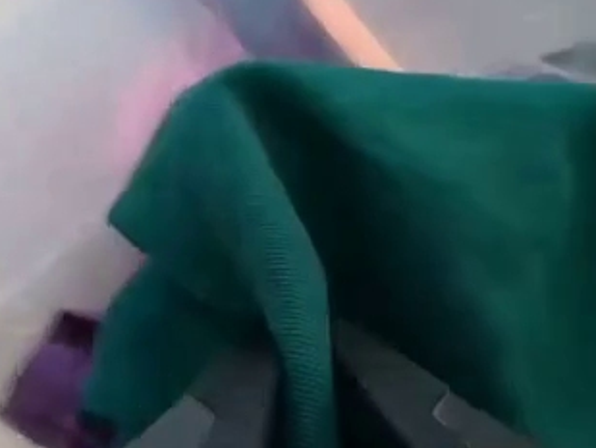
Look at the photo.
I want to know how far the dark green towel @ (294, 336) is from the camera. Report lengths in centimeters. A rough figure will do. 9 cm
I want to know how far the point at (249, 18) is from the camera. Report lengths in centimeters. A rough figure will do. 23 cm
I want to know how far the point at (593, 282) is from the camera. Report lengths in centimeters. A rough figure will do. 15 cm
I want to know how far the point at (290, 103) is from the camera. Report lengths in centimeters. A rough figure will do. 12 cm
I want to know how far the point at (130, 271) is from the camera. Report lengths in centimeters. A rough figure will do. 21 cm
